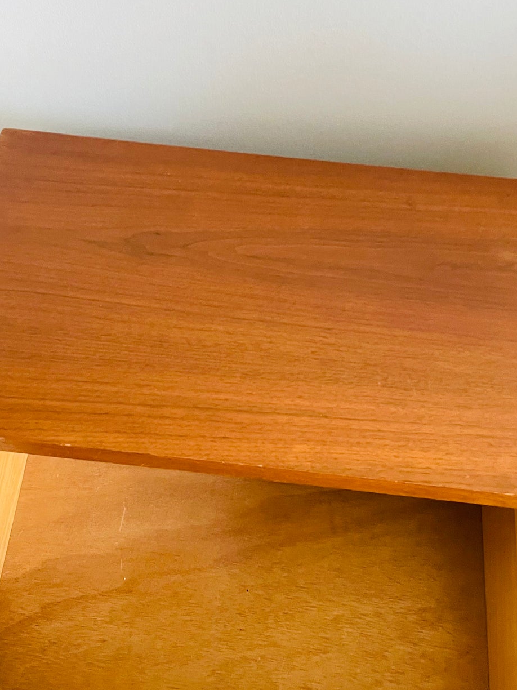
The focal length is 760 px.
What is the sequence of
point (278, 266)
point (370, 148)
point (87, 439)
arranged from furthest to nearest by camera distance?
point (370, 148) > point (278, 266) > point (87, 439)

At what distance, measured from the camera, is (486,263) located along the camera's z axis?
76cm

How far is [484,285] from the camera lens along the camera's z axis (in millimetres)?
740

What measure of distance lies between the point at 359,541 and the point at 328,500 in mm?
59

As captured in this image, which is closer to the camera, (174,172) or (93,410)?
(93,410)

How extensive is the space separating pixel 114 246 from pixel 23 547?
349mm

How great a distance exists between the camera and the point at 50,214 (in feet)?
2.48

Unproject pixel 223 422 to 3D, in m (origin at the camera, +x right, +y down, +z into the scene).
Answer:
(-0.03, 0.06, 0.62)

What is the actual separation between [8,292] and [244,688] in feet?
1.50

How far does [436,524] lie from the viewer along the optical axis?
86cm

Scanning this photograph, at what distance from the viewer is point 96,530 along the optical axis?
0.83 metres

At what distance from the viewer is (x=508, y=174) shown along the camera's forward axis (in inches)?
36.2

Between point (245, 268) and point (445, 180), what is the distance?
254 mm

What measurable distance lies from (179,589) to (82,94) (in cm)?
56

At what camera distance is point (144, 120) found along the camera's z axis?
35.0 inches

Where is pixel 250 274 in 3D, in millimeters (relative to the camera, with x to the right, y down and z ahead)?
(-8, -66, 730)

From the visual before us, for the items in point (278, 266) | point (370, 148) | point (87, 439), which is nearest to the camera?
point (87, 439)

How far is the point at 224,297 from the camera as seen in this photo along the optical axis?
2.33ft

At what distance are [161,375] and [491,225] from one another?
0.38 meters

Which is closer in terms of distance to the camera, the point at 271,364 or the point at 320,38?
the point at 271,364

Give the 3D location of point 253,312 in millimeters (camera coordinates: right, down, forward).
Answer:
(-5, -29, 703)

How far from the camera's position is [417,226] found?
0.79 metres

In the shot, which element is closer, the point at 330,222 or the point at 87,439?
the point at 87,439
